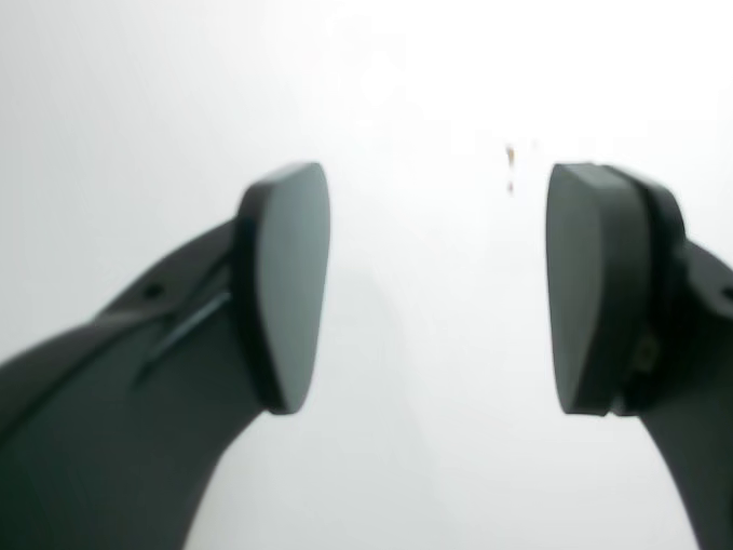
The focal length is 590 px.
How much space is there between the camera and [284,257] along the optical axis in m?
0.102

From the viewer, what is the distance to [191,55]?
0.288 meters

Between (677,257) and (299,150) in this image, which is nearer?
(677,257)

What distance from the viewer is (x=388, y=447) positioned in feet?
0.606

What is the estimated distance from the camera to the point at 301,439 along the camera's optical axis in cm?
19.2

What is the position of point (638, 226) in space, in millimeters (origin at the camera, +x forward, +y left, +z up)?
(81, -40, 7)

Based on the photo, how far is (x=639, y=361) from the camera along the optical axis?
0.276 feet

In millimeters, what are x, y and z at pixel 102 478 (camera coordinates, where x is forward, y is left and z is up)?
(72, 29, -23)

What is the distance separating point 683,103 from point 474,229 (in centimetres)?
10.5

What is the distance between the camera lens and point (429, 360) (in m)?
0.195

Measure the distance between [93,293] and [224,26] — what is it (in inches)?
5.73

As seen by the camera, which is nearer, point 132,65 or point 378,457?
point 378,457

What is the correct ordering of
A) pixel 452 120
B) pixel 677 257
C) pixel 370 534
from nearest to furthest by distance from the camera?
pixel 677 257, pixel 370 534, pixel 452 120

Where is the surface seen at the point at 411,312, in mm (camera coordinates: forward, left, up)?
(204, -16, -13)

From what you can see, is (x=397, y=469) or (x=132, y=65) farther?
(x=132, y=65)

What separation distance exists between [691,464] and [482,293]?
124 mm

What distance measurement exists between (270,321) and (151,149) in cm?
19.5

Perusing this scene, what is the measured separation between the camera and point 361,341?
20.3 centimetres

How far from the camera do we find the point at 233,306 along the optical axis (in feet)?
0.297

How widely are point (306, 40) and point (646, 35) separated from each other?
0.516 ft

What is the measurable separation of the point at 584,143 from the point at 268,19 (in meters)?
0.168

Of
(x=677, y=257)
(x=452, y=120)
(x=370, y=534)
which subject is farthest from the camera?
(x=452, y=120)

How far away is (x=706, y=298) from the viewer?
0.243 feet
